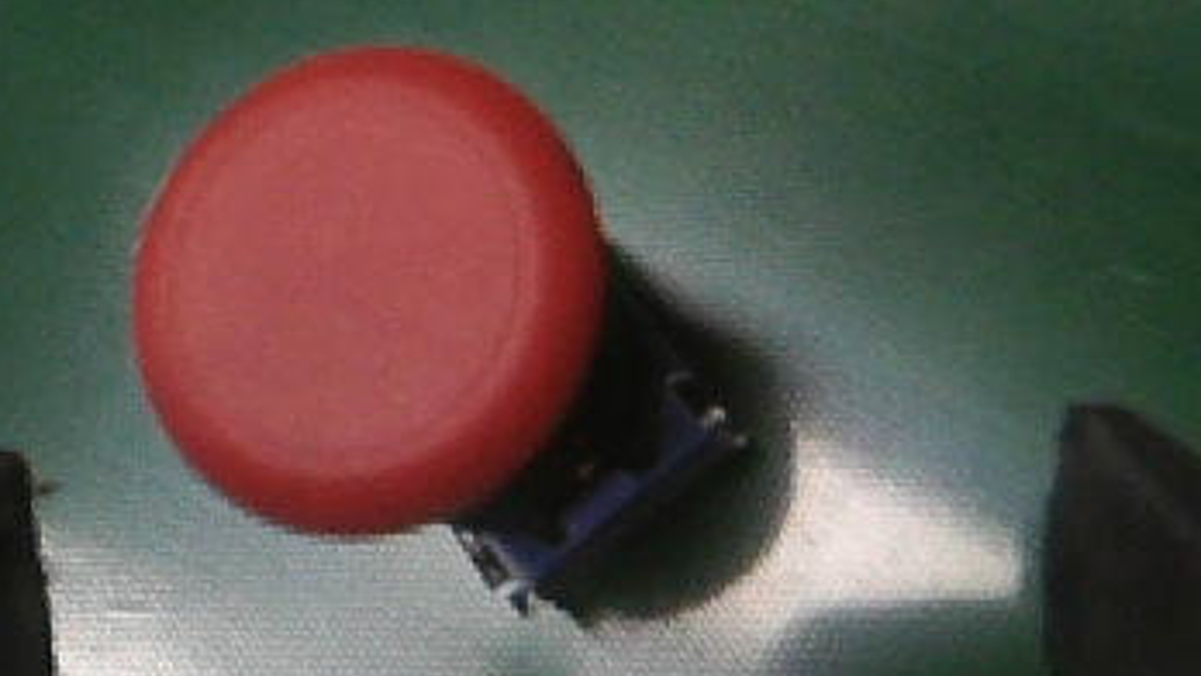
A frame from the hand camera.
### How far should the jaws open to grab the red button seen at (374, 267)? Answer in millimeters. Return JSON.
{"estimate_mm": 34}

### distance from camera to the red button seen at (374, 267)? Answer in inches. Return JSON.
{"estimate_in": 5}

